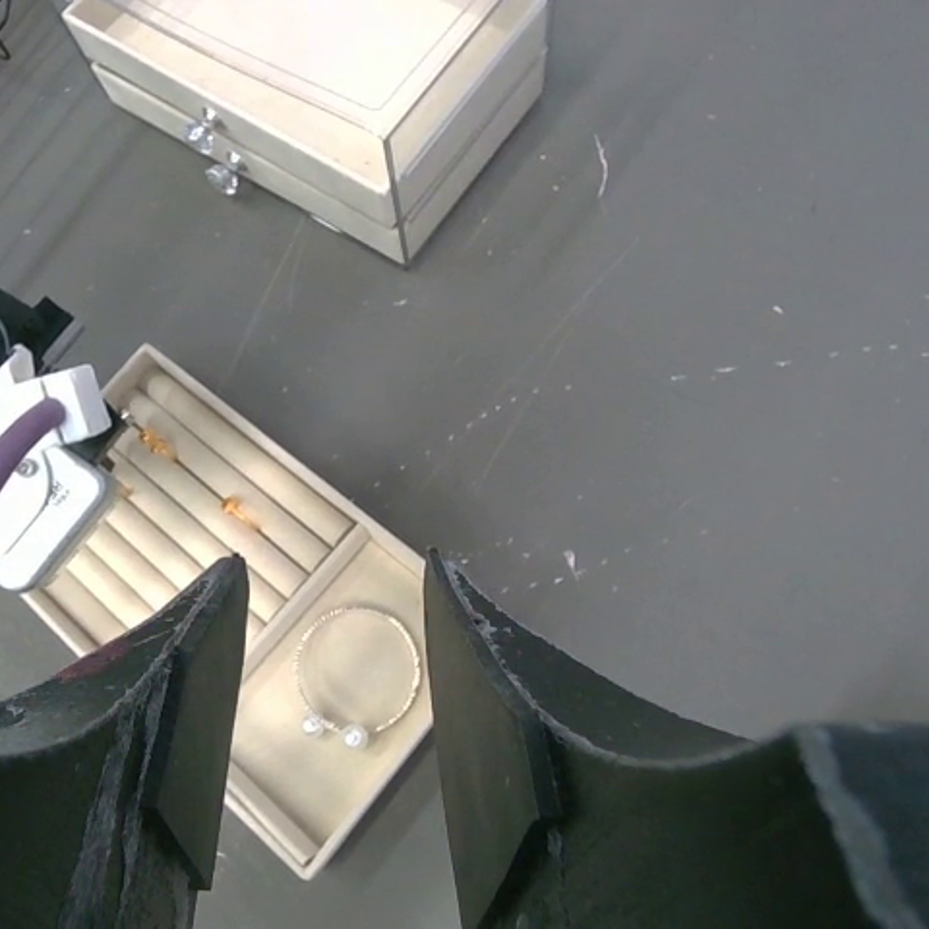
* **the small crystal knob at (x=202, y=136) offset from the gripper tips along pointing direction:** 30.5 cm
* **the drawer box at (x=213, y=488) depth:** 37.6 cm
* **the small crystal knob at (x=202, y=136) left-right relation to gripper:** left
